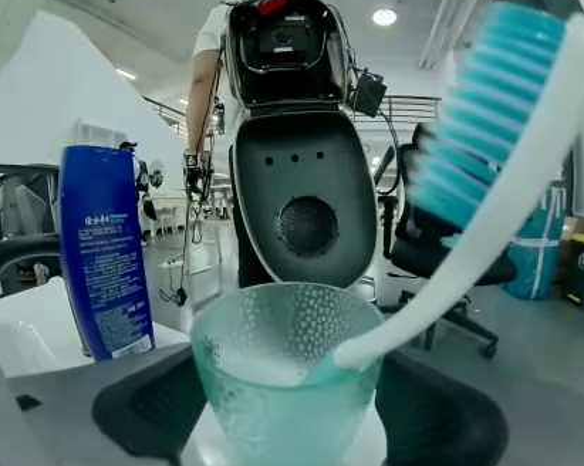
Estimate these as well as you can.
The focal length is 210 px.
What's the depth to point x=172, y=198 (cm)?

391.1 cm

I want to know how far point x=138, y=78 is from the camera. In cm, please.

545.2 cm

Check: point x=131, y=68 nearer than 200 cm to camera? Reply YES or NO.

NO

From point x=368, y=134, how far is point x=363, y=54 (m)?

2.223 m

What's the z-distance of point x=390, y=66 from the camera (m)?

4.545 m

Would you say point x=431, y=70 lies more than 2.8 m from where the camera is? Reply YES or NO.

YES

